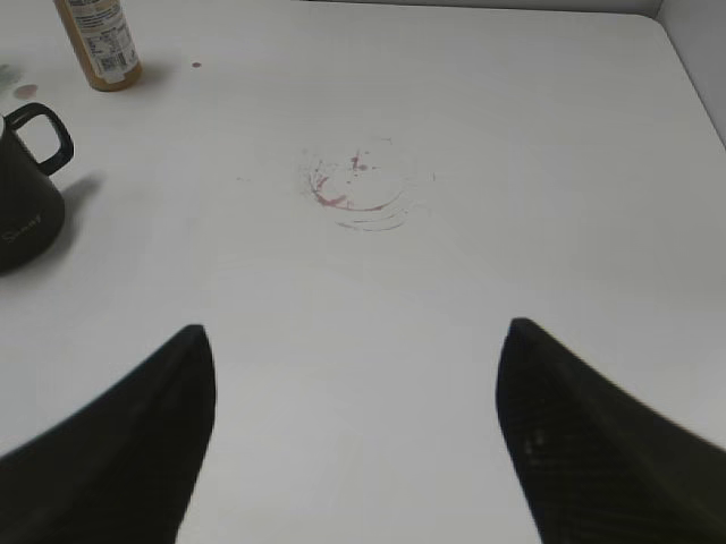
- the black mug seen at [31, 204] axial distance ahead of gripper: 10.5 inches
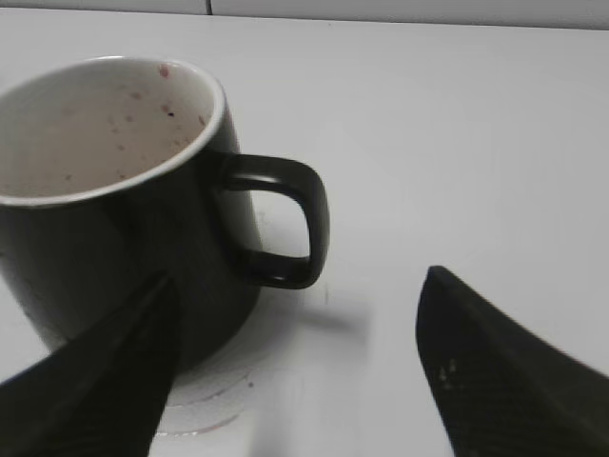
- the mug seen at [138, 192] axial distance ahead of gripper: 0.5 inches
